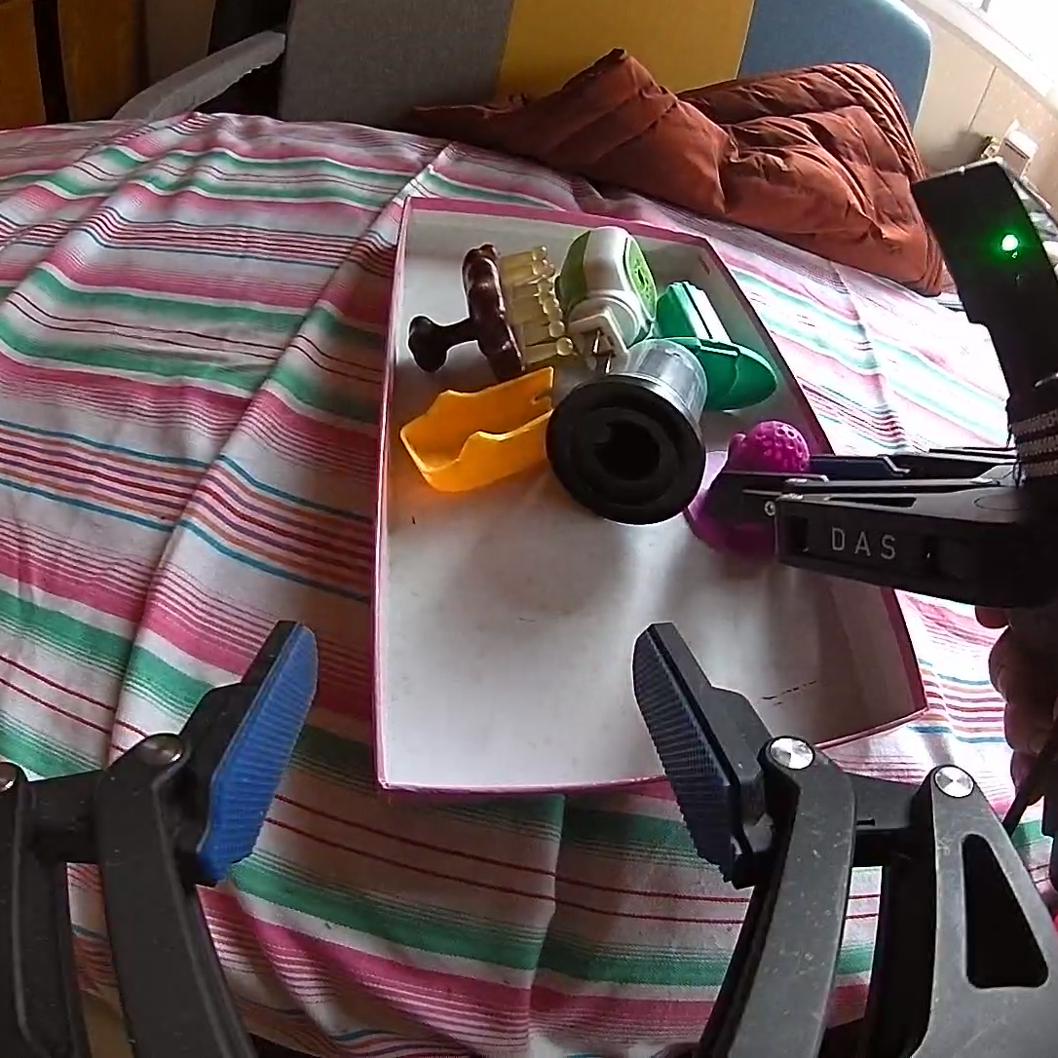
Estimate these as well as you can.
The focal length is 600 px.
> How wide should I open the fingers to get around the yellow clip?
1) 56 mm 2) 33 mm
2) 33 mm
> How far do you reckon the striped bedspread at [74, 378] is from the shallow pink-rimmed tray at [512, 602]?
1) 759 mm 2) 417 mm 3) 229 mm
3) 229 mm
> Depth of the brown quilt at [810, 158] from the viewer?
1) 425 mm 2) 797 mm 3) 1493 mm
1) 425 mm
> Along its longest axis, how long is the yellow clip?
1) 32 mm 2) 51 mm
2) 51 mm
